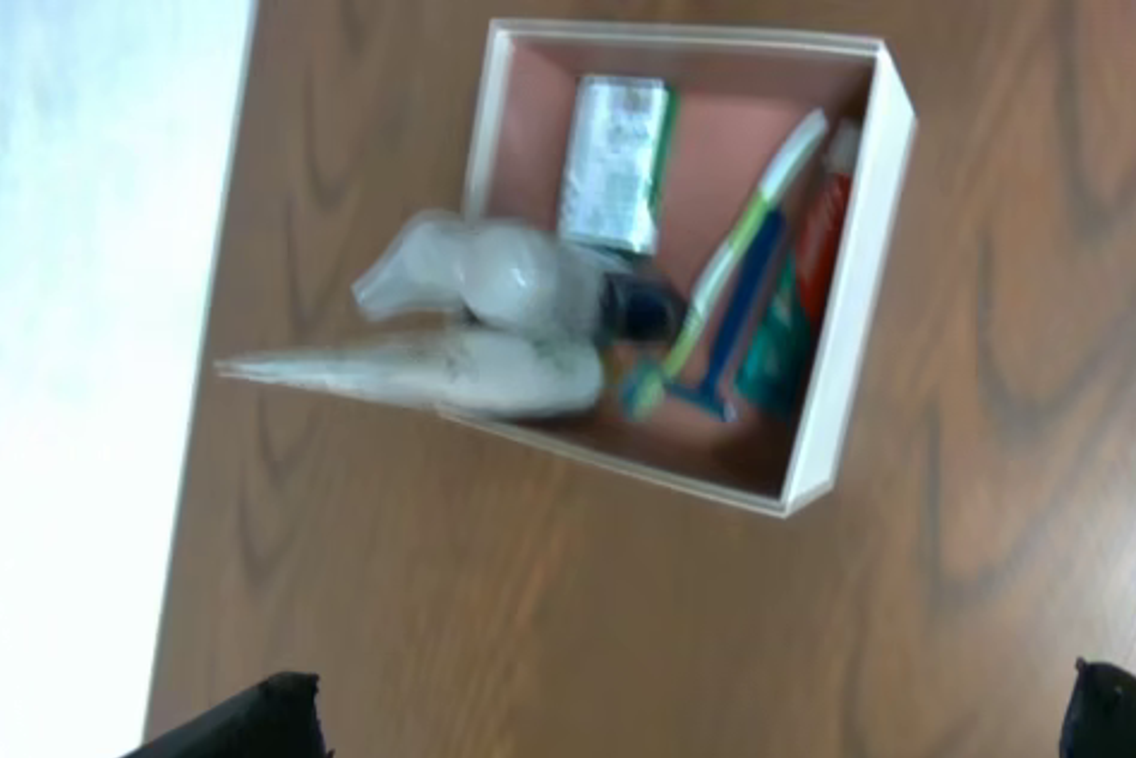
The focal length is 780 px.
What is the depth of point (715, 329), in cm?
42.6
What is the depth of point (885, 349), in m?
0.395
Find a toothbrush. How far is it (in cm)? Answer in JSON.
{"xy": [648, 382], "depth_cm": 44.6}
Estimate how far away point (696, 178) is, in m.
0.427
